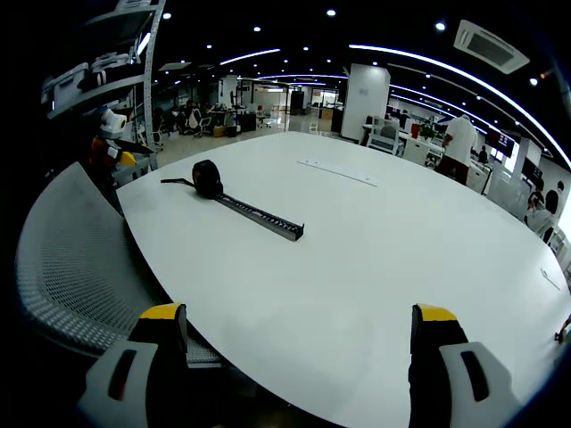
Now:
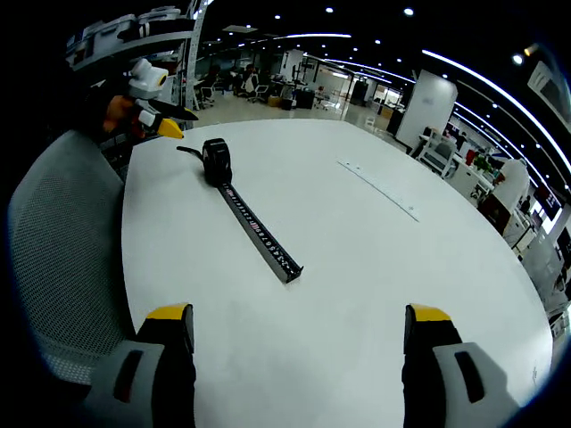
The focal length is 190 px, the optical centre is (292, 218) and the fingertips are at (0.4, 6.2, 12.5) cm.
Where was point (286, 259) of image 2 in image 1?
[289, 225]
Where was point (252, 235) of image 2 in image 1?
[257, 220]
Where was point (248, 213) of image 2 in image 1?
[248, 207]
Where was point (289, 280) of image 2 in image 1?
[297, 237]
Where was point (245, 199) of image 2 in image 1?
[241, 199]
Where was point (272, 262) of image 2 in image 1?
[279, 230]
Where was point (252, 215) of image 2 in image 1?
[251, 207]
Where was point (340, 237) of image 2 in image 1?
[321, 207]
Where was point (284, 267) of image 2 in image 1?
[290, 230]
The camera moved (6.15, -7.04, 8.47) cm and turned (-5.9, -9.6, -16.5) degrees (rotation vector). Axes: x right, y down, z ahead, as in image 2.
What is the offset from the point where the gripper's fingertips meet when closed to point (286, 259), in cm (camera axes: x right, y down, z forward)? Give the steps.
In image 1: (289, 225)
Lens distortion: small
With the camera's turn undone = (289, 225) rotated by (5.9, 9.6, 16.5) degrees = (322, 209)
Disparity in y = 209 − 259 = -50 px
Pixels from centre = 209 − 218 = -9 px
Depth = (focal length × move down − pixels from centre × move ahead) / disparity = (190 × (-7.04) − (-9) × 8.47) / (-50) = (-1337.6 − (-76.23)) / (-50) = -1261.37 / (-50) = 25.2 cm
Right of the camera = (x − centre x) × depth / focal length = (286 − 292) × 25.2 / 190 = -0.8 cm
Down from the camera = (y − centre y) × depth / focal length = (259 − 218) × 25.2 / 190 = 5.4 cm
From the fingertips = (right, down, depth) − fingertips = (-0.8, 5.4, 25.2) − (0.4, 6.2, 12.5) = (-1.2, -0.8, 12.7) cm
If I closed now, would that point be between the fingertips? no
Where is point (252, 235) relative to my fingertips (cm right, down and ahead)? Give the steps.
In image 1: (257, 220)
Lens distortion: small
With the camera's turn undone = (257, 220) rotated by (5.9, 9.6, 16.5) degrees = (292, 195)
Disparity in x = 292 − 252 = 40 px
Pixels from centre = 292 − 292 = 0 px
Depth = (focal length × move right − pixels from centre × move ahead) / disparity = (190 × 6.15 − 0 × 8.47) / 40 = (1168.5 − 0) / 40 = 1168.5 / 40 = 29.2 cm
Right of the camera = (x − centre x) × depth / focal length = (252 − 292) × 29.2 / 190 = -6.1 cm
Down from the camera = (y − centre y) × depth / focal length = (235 − 218) × 29.2 / 190 = 2.6 cm
From the fingertips = (right, down, depth) − fingertips = (-6.1, 2.6, 29.2) − (0.4, 6.2, 12.5) = (-6.5, -3.6, 16.7) cm
If I closed now, would that point be between the fingertips? no
